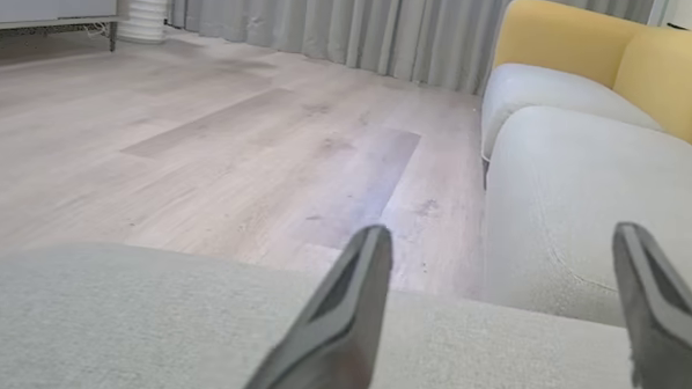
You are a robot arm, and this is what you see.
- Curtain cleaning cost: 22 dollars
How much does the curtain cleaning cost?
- The curtain cleaning costs 22 dollars.
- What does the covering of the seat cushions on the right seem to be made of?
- The seat cushions seem to be covered in a woven fabric.
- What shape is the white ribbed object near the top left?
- It looks roughly cylindrical, with ridges running around it.
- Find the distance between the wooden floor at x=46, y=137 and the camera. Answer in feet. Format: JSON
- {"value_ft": 5.6}
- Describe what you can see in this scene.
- The view looks across a pale wood-look floor in a room, with grey curtains along the back and a sofa with light seats and yellow backs on the right. A light fabric surface fills the bottom, and two dark gripper fingers reach in from the lower edge. Part of a piece of furniture on thin legs and a white ribbed object show at the top left.
